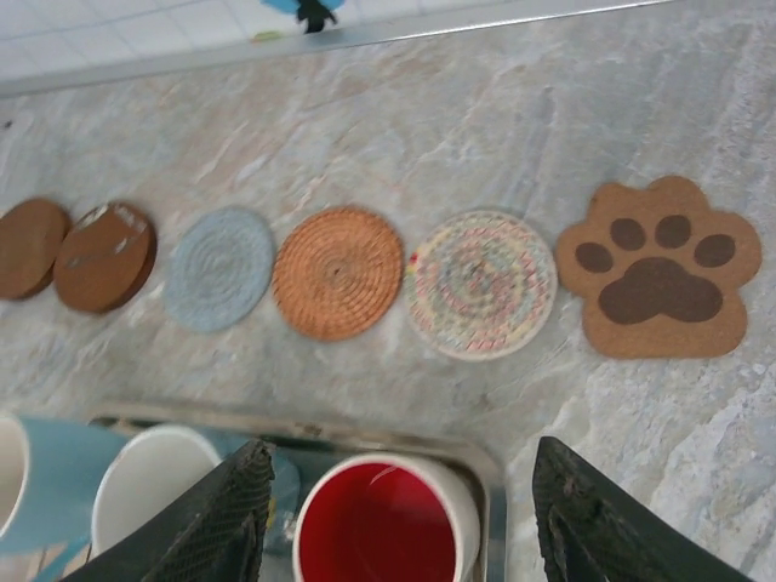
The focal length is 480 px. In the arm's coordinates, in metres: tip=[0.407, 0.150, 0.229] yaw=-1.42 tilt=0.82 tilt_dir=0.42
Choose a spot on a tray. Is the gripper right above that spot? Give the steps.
Tray: at (313, 445)
Going straight down, the gripper lands at: (501, 457)
Gap right in the image ≈ -0.126 m
Gap up in the image ≈ 0.009 m
Image right, in the arm's axes = (cos(yaw), sin(yaw)) = (cos(-1.42), sin(-1.42)) = (0.150, -0.989)
Image up, in the arm's axes = (-sin(yaw), cos(yaw)) = (0.989, 0.150)
Move = gap right × image right + gap up × image up = -0.126 × (0.150, -0.989) + 0.009 × (0.989, 0.150) = (-0.010, 0.126) m
New position = tip + move = (0.407, 0.150) + (-0.010, 0.126) = (0.397, 0.276) m
Length of the move = √((-0.010)² + 0.126²) = 0.126 m
Lined up (within 0.02 m)? 0.126 ≥ 0.02, so no
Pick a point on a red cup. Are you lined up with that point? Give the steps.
Red cup: at (376, 524)
Going straight down, the gripper lands at: (501, 457)
Gap right in the image ≈ -0.080 m
Gap up in the image ≈ -0.039 m
Image right, in the arm's axes = (cos(yaw), sin(yaw)) = (cos(-1.42), sin(-1.42)) = (0.150, -0.989)
Image up, in the arm's axes = (-sin(yaw), cos(yaw)) = (0.989, 0.150)
Move = gap right × image right + gap up × image up = -0.080 × (0.150, -0.989) + (-0.039) × (0.989, 0.150) = (-0.051, 0.073) m
New position = tip + move = (0.407, 0.150) + (-0.051, 0.073) = (0.356, 0.223) m
Length of the move = √((-0.051)² + 0.073²) = 0.089 m
Lined up (within 0.02 m)? 0.089 ≥ 0.02, so no
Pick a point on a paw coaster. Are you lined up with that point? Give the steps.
Paw coaster: at (658, 263)
Going straight down, the gripper lands at: (501, 457)
Gap right in the image ≈ 0.106 m
Gap up in the image ≈ 0.114 m
Image right, in the arm's axes = (cos(yaw), sin(yaw)) = (cos(-1.42), sin(-1.42)) = (0.150, -0.989)
Image up, in the arm's axes = (-sin(yaw), cos(yaw)) = (0.989, 0.150)
Move = gap right × image right + gap up × image up = 0.106 × (0.150, -0.989) + 0.114 × (0.989, 0.150) = (0.129, -0.088) m
New position = tip + move = (0.407, 0.150) + (0.129, -0.088) = (0.536, 0.062) m
Length of the move = √(0.129² + (-0.088)²) = 0.156 m
Lined up (within 0.02 m)? 0.156 ≥ 0.02, so no
